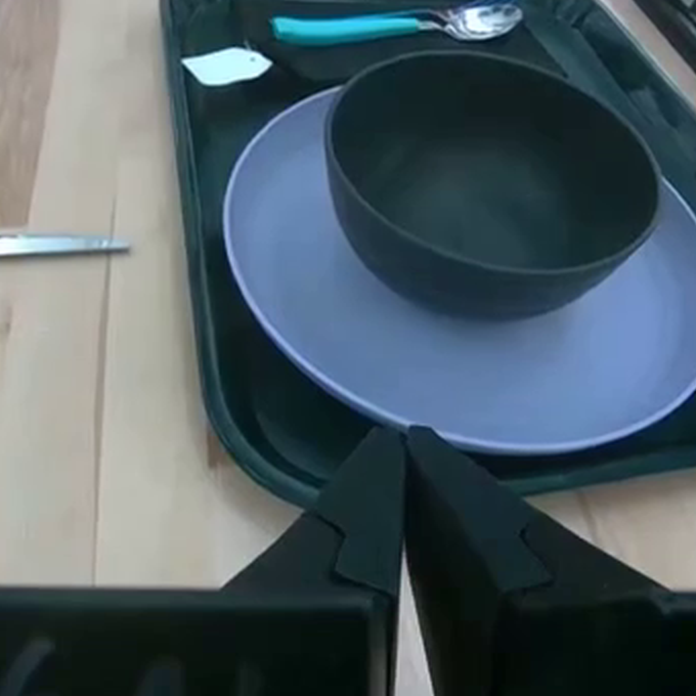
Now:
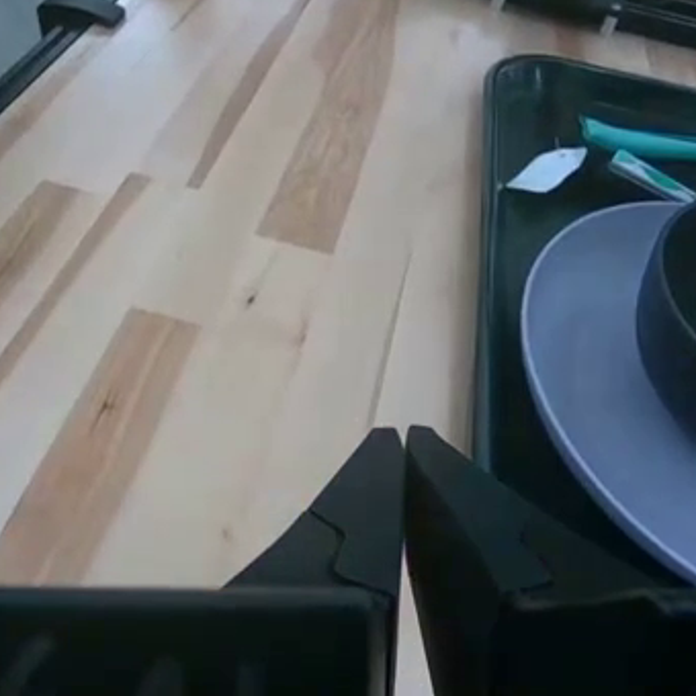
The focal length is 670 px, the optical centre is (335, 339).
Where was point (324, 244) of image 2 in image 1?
[15, 217]
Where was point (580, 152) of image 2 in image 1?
[271, 53]
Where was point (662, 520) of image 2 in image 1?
[404, 392]
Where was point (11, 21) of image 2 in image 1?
out of view
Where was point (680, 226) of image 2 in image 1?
[345, 100]
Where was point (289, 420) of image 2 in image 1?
[6, 417]
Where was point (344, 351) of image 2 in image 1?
[57, 325]
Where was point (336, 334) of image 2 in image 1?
[45, 310]
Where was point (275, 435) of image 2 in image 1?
out of view
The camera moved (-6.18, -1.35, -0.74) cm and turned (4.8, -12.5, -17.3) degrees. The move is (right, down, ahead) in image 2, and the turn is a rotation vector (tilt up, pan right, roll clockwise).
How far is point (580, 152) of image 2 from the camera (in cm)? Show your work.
Match in image 1: (271, 53)
Lens distortion: small
Corrected for the turn = (271, 53) rotated by (-4.8, 12.5, 17.3) degrees = (494, 128)
Shift in x = 494 - 580 = -86 px
Pixels from centre = 494 - 335 = 159 px
Depth = (focal length × move right - pixels from centre × move ahead) / shift = (670 × (-6.18) - 159 × (-0.74)) / (-86) = (-4140.6 - (-117.66)) / (-86) = -4022.94 / (-86) = 46.8 cm
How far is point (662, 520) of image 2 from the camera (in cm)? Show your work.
Match in image 1: (404, 392)
Lens distortion: small
Corrected for the turn = (404, 392) rotated by (-4.8, 12.5, 17.3) degrees = (528, 494)
Shift in x = 528 - 662 = -134 px
Pixels from centre = 528 - 335 = 193 px
Depth = (focal length × move right - pixels from centre × move ahead) / shift = (670 × (-6.18) - 193 × (-0.74)) / (-134) = (-4140.6 - (-142.82)) / (-134) = -3997.78 / (-134) = 29.8 cm
